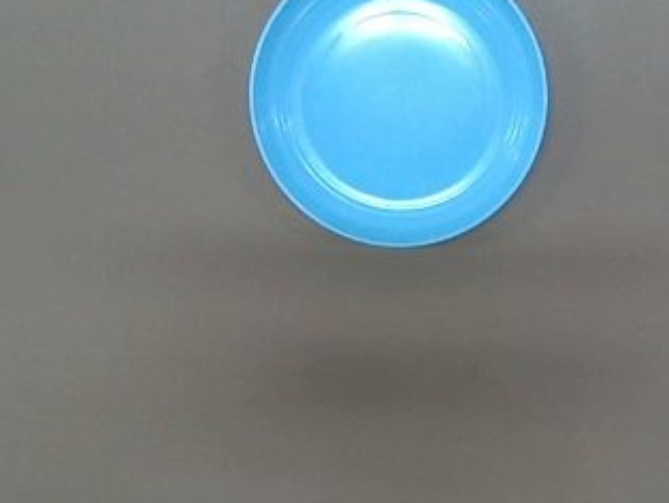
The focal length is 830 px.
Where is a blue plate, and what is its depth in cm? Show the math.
Pixel: (399, 90)
Endpoints: (250, 95), (546, 95)
Size in pixels = 546 - 250 = 296 px
Actual size ~ 19.7 cm
Depth = focal length * actual size / size in pixels = 830 * 19.7 / 296 = 55.2 cm
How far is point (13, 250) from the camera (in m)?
0.602
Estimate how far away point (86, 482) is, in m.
0.635
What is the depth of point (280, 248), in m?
0.593
